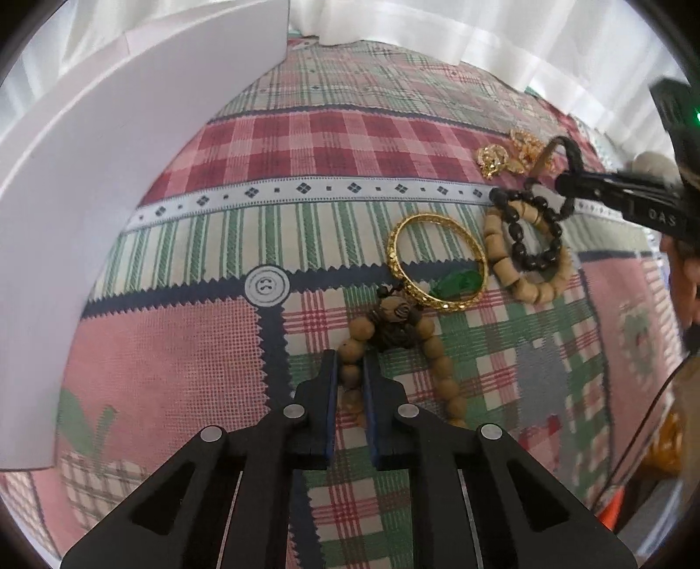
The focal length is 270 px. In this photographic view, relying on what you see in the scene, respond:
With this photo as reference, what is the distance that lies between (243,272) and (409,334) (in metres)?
0.089

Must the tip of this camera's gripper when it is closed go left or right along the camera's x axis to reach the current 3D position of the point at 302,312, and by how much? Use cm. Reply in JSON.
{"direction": "left", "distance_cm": 2.2}

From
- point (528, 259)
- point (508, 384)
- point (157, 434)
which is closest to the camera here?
point (157, 434)

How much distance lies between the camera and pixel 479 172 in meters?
0.194

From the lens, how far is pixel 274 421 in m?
0.067

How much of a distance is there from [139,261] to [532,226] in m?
0.280

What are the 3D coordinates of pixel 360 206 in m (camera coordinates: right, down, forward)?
(0.008, -0.050, 0.159)

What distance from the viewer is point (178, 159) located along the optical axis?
0.521 feet

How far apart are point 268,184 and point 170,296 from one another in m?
0.090

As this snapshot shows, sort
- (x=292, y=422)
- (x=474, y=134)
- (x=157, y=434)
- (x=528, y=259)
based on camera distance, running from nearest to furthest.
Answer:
1. (x=292, y=422)
2. (x=157, y=434)
3. (x=528, y=259)
4. (x=474, y=134)

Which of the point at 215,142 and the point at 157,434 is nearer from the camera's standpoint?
the point at 157,434

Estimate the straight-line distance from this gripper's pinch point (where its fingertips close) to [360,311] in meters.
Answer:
0.025

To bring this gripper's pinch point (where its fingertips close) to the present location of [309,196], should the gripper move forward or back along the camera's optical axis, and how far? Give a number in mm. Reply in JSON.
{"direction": "forward", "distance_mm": 26}

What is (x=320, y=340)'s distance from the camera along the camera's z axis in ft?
0.414

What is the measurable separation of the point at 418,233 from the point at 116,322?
18.8 cm

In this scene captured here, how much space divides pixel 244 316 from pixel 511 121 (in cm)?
38.1

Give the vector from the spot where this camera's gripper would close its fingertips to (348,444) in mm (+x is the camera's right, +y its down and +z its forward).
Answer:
(1, 36, -21)

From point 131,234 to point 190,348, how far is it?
0.092 meters

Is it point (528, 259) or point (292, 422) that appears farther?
point (528, 259)

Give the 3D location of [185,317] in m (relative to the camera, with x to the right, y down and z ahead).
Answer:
(-0.083, 0.014, 0.120)

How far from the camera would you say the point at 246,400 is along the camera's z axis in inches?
4.35

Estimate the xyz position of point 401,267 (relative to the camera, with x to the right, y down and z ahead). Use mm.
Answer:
(30, -12, 146)

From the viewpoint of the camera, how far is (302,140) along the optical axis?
0.581 feet

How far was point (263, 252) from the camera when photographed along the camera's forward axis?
0.455 ft

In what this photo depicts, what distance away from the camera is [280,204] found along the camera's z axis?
0.152 meters

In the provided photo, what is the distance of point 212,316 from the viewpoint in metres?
0.122

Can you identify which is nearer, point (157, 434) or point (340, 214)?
point (157, 434)
